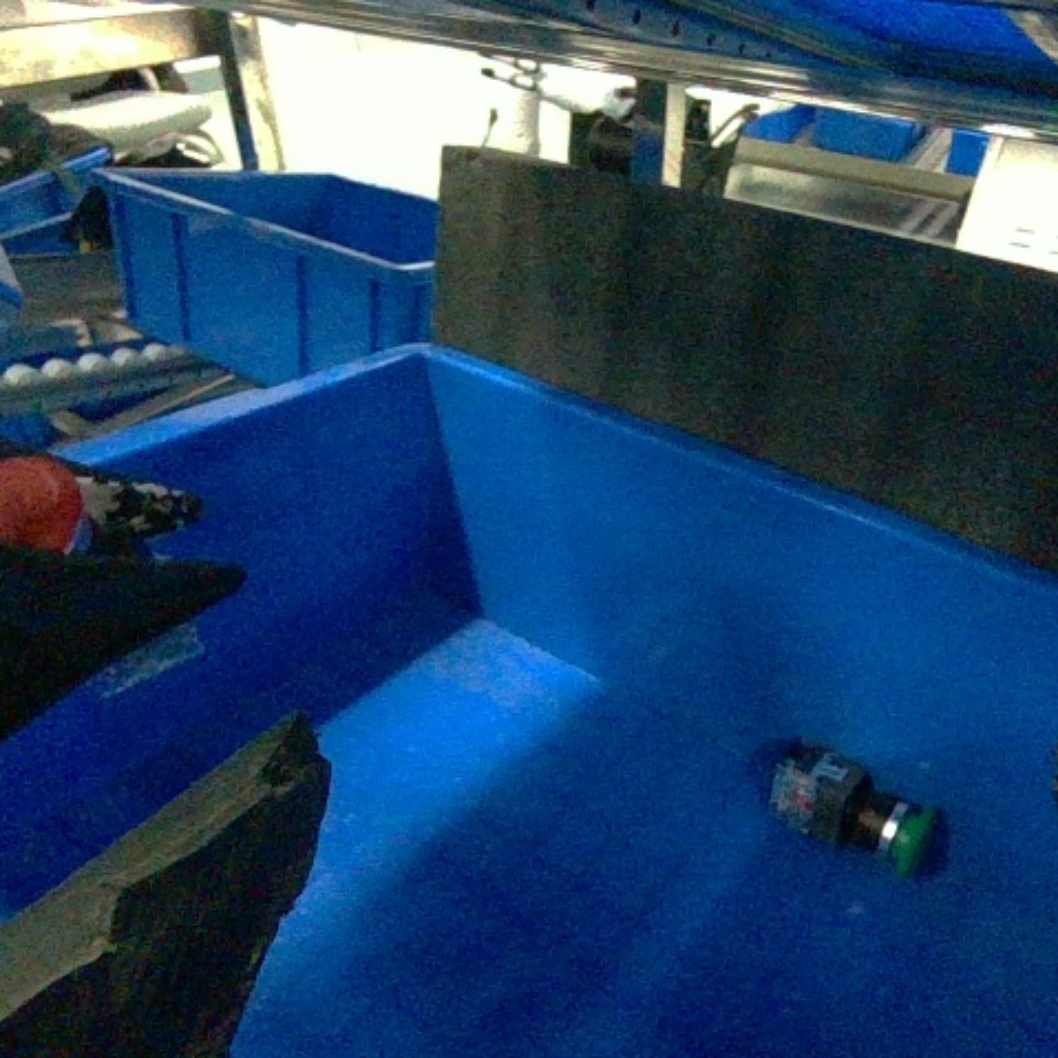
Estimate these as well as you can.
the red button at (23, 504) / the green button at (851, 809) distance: 36.7 cm
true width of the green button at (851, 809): 3.7 cm
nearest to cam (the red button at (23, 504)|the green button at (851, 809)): the red button
